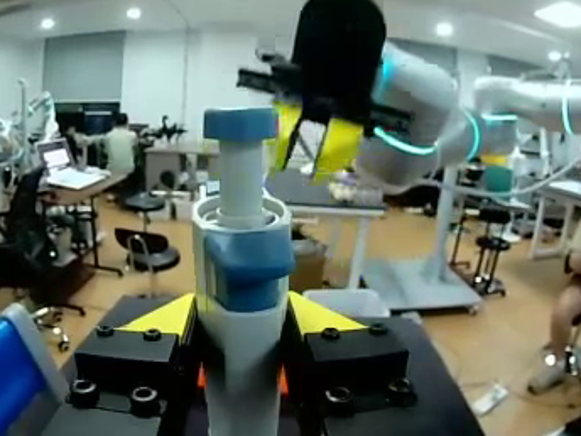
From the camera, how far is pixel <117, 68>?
The z-distance from the camera to pixel <117, 68> is 4.66 meters.

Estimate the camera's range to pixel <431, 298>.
In camera coordinates, pixel <431, 298> has a depth of 2.26 meters.

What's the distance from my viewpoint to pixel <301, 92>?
From the viewpoint of this photo, pixel <301, 92> is 0.26 meters away.

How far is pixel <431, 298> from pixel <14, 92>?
The direct distance between pixel <431, 298> and pixel <14, 92> works out to 6.20 meters.

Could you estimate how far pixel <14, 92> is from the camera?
From where the picture was taken, pixel <14, 92> is about 4.22 meters away.

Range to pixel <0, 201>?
Along the camera's viewing axis, pixel <0, 201> is 3.02 meters out.

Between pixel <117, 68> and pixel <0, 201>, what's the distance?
A string stretched from pixel <117, 68> to pixel <0, 201> would measure 2.79 meters.

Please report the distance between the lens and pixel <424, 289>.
In camera coordinates, pixel <424, 289> has a depth of 2.39 meters.

